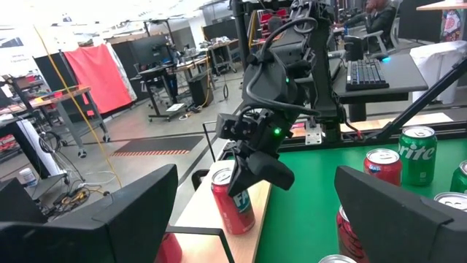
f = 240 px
If the red Coca-Cola can at (169, 252) were pushed farther away from the gripper in the camera view, which side of the gripper would it end up on, left or right?
=> Left.
If the photo is cropped starting at the upper edge, would the red canned beverage at (236, 209) be removed before the red Coca-Cola can at (169, 252)?
=> Yes.
If the arm must grab whichever item is horizontally nearer the left edge of the image, which does it take, the red canned beverage at (236, 209) or the red cola can at (351, 249)?
=> The red canned beverage.
Mirror the photo across its vertical centre line. From the red cola can at (351, 249), which way is the red Coca-Cola can at (169, 252) now, right or left?
=> Right.
